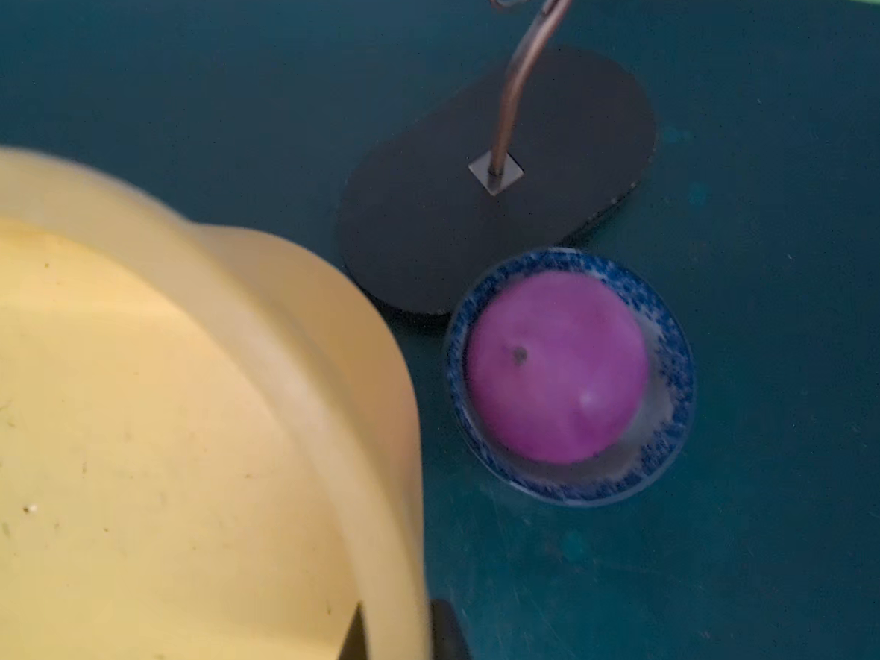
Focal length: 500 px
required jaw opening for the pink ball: 8.0 centimetres.
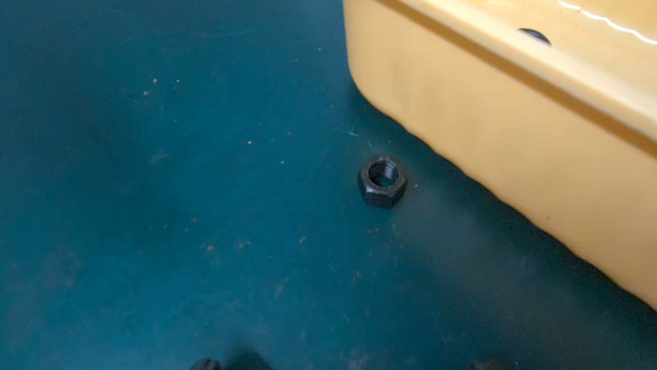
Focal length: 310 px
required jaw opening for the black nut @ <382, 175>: 2.0 centimetres.
